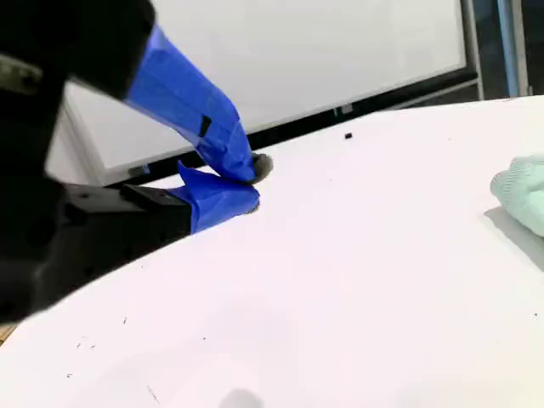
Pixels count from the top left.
If I'm looking through this camera, how far away is the spot at pixel (351, 73)? Answer in inches. No need to be exact. Answer: 42 inches
Give me the range from the camera to the spot at pixel (476, 187). Answer in inches. No need to be exact. Answer: 13 inches
How far is the spot at pixel (376, 384) from where the picture was taken? Answer in inches. No need to be exact. Answer: 6 inches
How far from the camera would you say the spot at pixel (320, 78) is? Answer in inches. No need to be exact. Answer: 41 inches
